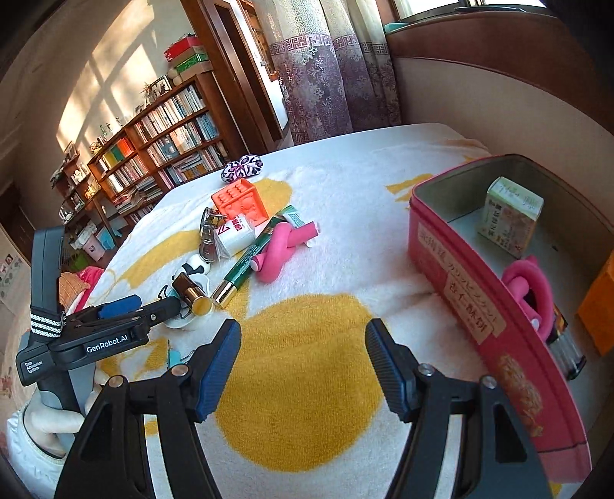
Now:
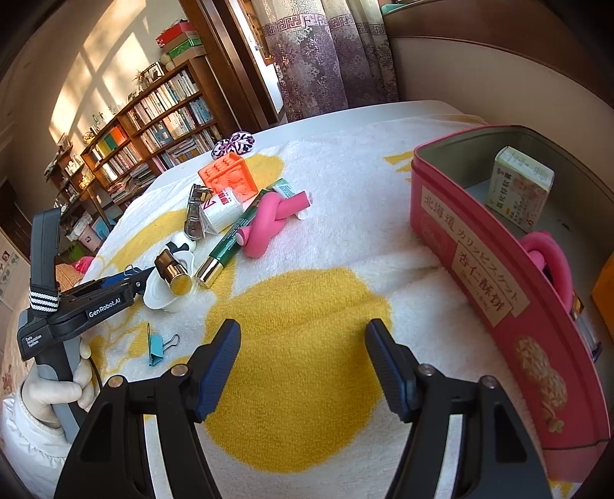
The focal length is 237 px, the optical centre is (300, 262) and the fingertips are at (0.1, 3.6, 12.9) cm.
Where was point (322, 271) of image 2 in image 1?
[329, 297]
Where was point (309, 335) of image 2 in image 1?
[318, 352]
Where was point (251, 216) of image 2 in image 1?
[263, 242]
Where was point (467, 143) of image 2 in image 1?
[462, 176]
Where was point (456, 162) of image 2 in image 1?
[451, 193]
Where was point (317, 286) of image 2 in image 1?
[325, 310]
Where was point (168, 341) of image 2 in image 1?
[186, 356]
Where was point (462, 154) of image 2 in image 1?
[457, 186]
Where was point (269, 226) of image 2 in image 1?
[281, 253]
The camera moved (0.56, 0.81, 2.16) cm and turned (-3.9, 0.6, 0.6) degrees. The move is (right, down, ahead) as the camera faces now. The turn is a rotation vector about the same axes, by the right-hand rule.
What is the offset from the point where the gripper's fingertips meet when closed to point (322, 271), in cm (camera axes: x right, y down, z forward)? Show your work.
Same point in image 1: (329, 297)
Lens distortion: small
With the camera's turn undone = (329, 297) rotated by (3.9, -0.6, -0.6) degrees = (327, 280)
Disparity in y = 280 − 271 = 9 px, too small to triangulate
Estimated depth ≈ 16.2 cm
Right of the camera = (x − centre x) × depth ÷ focal length = (322 − 300) × 16.2 ÷ 237 = 1.5 cm
Down from the camera = (y − centre y) × depth ÷ focal length = (271 − 262) × 16.2 ÷ 237 = 0.6 cm
From the fingertips = (right, down, depth) − fingertips = (1.5, 0.6, 16.2) − (0.1, 3.6, 12.9) = (1.4, -3.0, 3.3) cm
Between the fingers? no
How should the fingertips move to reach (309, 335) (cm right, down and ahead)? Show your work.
Same point in image 1: (318, 352)
Lens distortion: small
With the camera's turn undone = (318, 352) rotated by (3.9, -0.6, -0.6) degrees = (316, 334)
Disparity in x = 316 − 309 = 7 px, too small to triangulate
Estimated depth ≈ 13.5 cm
Right of the camera = (x − centre x) × depth ÷ focal length = (309 − 300) × 13.5 ÷ 237 = 0.5 cm
Down from the camera = (y − centre y) × depth ÷ focal length = (335 − 262) × 13.5 ÷ 237 = 4.2 cm
From the fingertips = (right, down, depth) − fingertips = (0.5, 4.2, 13.5) − (0.1, 3.6, 12.9) = (0.4, 0.6, 0.6) cm
Between the fingers? yes
